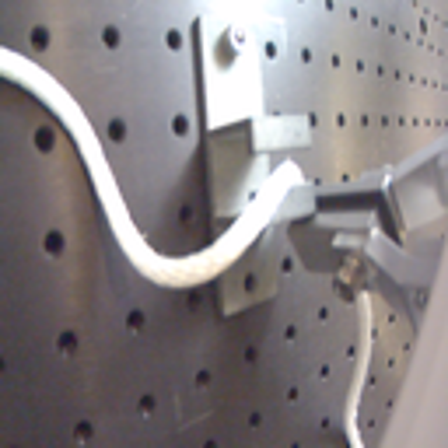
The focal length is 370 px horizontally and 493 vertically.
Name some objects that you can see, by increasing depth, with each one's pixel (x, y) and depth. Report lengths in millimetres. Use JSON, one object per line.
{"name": "white rope", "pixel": [208, 264], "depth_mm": 113}
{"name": "perforated metal pegboard", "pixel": [92, 355], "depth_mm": 114}
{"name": "metal bracket", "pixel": [239, 138], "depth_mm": 142}

